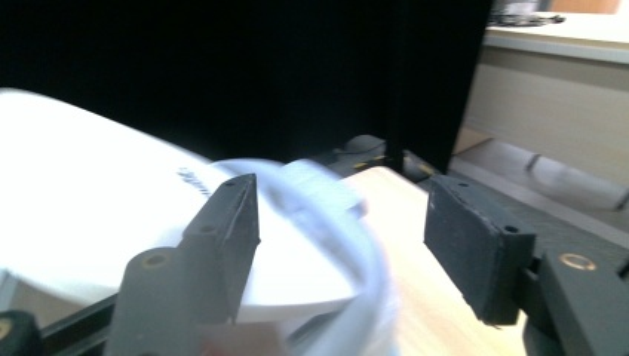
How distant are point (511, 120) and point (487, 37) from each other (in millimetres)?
412

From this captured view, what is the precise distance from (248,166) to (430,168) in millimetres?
1468

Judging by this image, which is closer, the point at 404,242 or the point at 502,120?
the point at 404,242

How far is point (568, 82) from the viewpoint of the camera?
4.315 ft

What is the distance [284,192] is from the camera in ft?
0.660

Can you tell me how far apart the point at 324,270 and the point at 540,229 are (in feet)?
5.554

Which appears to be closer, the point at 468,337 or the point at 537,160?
the point at 468,337

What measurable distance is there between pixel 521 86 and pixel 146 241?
68.78 inches

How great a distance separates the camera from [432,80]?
133.9 cm

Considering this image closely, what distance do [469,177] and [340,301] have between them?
1918mm

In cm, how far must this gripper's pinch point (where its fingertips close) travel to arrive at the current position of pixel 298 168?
11.4

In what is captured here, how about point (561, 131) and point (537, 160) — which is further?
point (537, 160)

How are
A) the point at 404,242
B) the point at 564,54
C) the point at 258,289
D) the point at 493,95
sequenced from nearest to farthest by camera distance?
1. the point at 258,289
2. the point at 404,242
3. the point at 564,54
4. the point at 493,95

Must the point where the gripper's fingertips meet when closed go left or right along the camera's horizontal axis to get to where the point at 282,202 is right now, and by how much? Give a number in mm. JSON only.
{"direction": "left", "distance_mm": 28}

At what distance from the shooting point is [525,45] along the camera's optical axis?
4.544 feet

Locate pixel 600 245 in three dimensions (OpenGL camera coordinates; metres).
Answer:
(1.218, -0.289, -1.363)

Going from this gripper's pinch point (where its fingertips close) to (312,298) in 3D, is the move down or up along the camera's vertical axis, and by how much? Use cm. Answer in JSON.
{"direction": "down", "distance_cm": 4.1}

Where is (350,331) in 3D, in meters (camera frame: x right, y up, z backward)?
(0.015, -0.061, -0.128)

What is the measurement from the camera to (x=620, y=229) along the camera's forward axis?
1.405 m

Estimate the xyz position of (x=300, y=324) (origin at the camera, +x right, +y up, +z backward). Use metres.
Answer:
(-0.005, -0.058, -0.127)

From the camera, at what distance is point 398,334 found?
1.252 feet

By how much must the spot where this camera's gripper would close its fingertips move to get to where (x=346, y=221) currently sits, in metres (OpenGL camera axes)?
(0.008, -0.017, -0.060)

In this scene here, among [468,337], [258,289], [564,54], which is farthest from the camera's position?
[564,54]

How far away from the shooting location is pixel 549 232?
1.448 metres

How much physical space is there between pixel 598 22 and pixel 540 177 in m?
0.767

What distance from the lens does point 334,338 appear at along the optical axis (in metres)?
0.124

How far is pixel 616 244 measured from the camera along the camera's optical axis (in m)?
1.358
